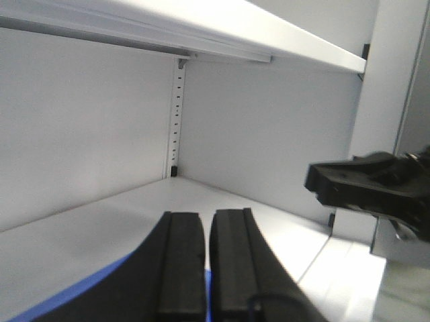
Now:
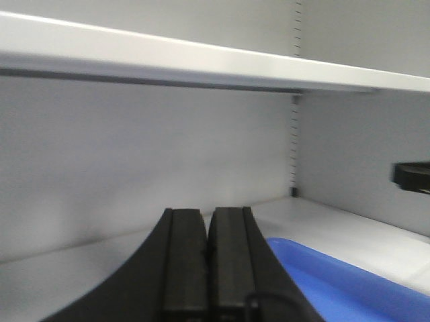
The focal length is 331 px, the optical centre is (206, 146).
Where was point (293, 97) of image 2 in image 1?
[179, 61]
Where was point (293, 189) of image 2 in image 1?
[174, 168]
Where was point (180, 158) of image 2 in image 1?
[14, 134]
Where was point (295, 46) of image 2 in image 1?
out of view
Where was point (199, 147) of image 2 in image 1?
[47, 118]
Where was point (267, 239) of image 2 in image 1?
hidden
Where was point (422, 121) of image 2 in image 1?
[313, 98]
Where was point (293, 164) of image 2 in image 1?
[175, 140]
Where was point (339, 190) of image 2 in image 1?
[224, 170]
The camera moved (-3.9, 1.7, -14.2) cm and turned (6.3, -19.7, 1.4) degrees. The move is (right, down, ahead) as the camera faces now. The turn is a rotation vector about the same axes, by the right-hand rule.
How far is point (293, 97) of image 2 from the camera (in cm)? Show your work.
Same point in image 1: (179, 61)
Lens distortion: small
With the camera's turn undone = (179, 61) rotated by (-6.3, 19.7, -1.4) degrees = (293, 96)
Shift in y = 96 - 97 = -1 px, too small to triangulate
Estimated depth ≈ 81.5 cm
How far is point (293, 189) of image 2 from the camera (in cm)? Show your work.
Same point in image 1: (174, 168)
Lens distortion: small
With the camera's turn undone = (174, 168) rotated by (-6.3, 19.7, -1.4) degrees = (291, 206)
Shift in y = 206 - 189 = 17 px
Pixels from centre = 206 - 146 = 60 px
Depth = (focal length × move down - pixels from centre × move ahead) / shift = (331 × 1.7 - 60 × (-14.2)) / 17 = (562.7 - (-852)) / 17 = 1414.7 / 17 = 83.2 cm
